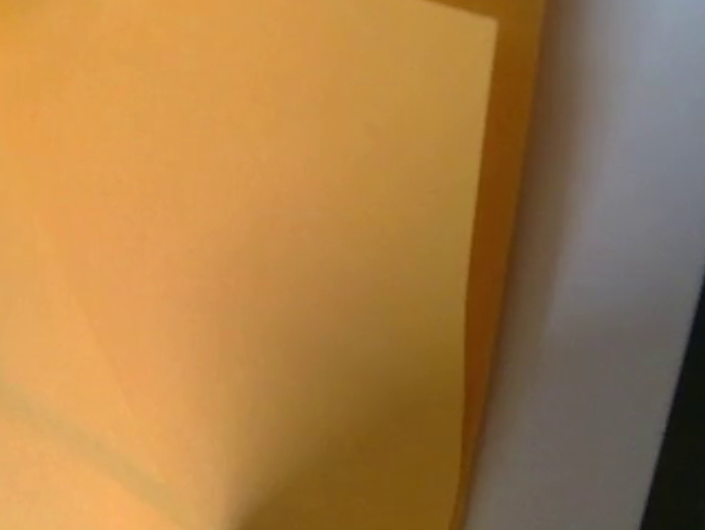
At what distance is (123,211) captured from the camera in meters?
0.089

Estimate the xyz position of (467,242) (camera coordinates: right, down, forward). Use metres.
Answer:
(0.008, -0.002, 0.067)

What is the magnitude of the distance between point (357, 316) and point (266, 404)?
16 millimetres

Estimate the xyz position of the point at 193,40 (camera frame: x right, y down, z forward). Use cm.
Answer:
(-1.5, -2.1, 7.9)

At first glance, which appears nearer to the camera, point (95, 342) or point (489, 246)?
point (489, 246)

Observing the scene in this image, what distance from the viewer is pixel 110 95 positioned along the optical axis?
87 mm

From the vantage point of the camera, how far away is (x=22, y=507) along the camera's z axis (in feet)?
0.396

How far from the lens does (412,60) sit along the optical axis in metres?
0.066

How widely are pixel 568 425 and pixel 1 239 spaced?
0.076 m

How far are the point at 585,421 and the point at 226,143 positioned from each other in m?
0.038

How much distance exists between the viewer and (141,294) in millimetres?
91

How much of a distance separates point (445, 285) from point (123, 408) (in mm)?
48

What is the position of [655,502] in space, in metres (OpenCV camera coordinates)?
(0.021, 0.017, 0.063)

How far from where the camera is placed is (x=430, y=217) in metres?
0.068

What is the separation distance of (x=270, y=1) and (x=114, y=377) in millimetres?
49

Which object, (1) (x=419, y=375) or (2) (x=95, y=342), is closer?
(1) (x=419, y=375)

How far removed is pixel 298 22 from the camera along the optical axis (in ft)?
0.235

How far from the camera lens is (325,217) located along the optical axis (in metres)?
0.074

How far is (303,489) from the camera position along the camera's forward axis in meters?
0.084

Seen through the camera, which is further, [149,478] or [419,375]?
[149,478]
